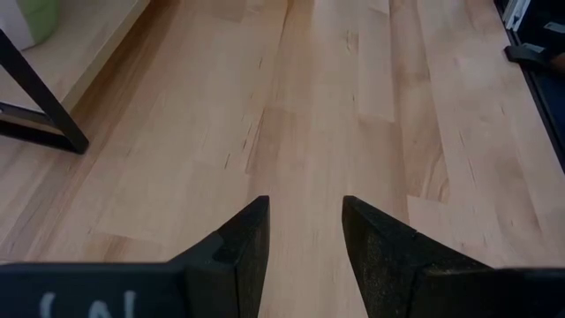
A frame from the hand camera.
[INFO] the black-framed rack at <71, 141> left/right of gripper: left
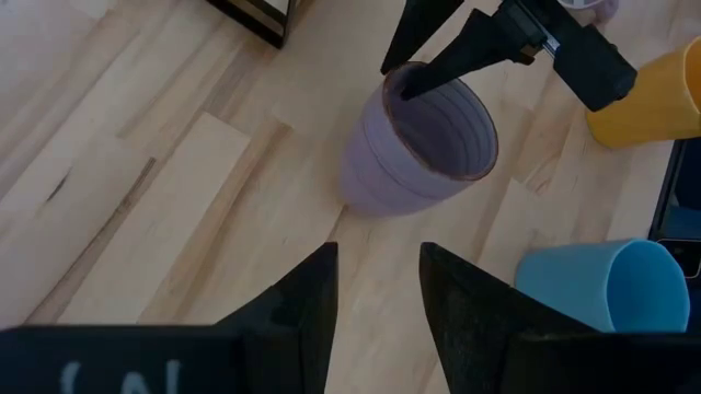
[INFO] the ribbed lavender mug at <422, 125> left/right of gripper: right
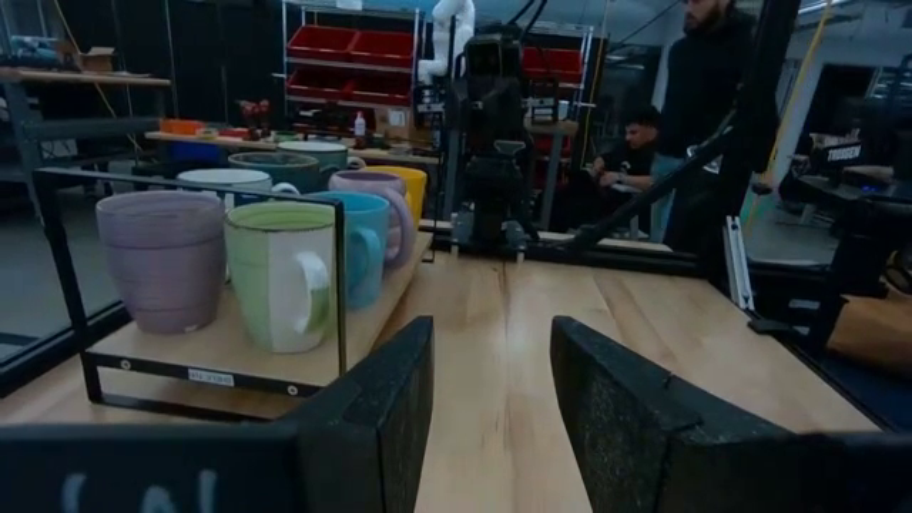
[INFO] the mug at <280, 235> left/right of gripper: left
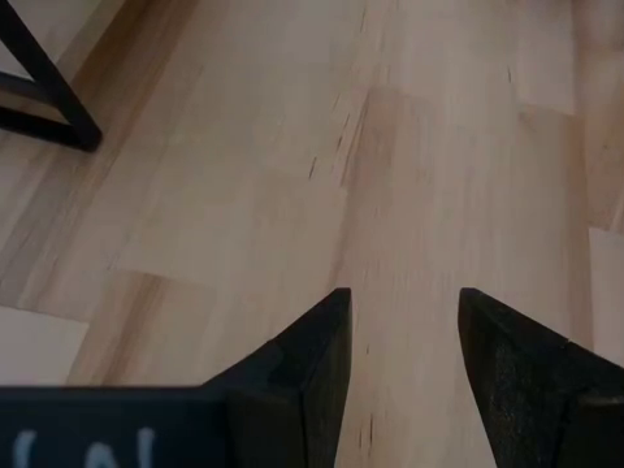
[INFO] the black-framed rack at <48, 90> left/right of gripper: left
